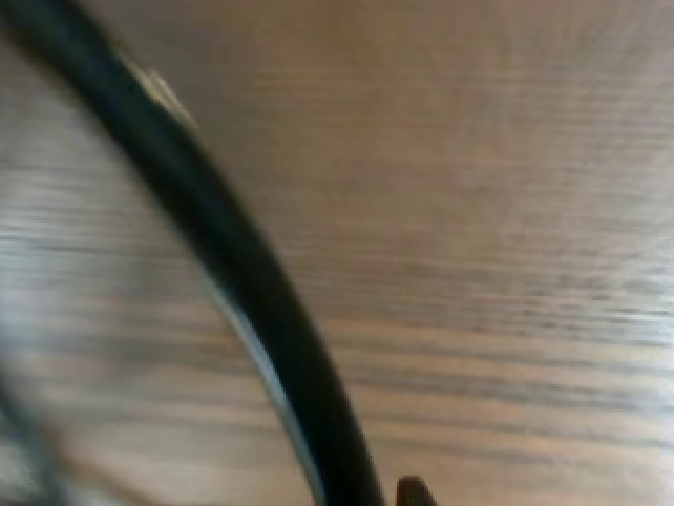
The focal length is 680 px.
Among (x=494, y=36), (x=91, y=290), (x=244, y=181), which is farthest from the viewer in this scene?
(x=91, y=290)

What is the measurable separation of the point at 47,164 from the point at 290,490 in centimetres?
8.9

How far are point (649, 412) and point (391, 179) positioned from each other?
0.220 ft

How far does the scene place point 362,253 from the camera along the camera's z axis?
0.363ft

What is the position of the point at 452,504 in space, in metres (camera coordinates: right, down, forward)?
(0.026, 0.056, 0.149)

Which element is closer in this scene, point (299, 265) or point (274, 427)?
point (299, 265)

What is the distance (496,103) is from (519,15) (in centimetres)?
1.2

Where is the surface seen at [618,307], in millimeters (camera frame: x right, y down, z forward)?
(46, 9, 108)

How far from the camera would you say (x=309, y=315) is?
0.121 meters

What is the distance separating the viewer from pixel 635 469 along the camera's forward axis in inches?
5.17

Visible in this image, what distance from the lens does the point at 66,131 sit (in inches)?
4.18

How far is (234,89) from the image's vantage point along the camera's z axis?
0.318ft

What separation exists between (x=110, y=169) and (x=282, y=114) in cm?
3.0

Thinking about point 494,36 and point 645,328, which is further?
point 645,328

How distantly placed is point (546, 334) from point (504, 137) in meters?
0.038

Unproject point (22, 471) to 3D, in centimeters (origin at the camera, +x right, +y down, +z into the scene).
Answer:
(-7.6, 5.3, 16.8)

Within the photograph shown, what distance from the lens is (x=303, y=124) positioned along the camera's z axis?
99mm

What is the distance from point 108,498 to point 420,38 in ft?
0.455

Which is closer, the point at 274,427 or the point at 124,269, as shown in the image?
the point at 124,269

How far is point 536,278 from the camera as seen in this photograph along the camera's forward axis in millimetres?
108

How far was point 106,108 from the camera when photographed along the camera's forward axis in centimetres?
10.2

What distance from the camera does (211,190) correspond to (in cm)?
10.7

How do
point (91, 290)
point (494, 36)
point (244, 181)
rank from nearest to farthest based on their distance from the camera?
point (494, 36)
point (244, 181)
point (91, 290)
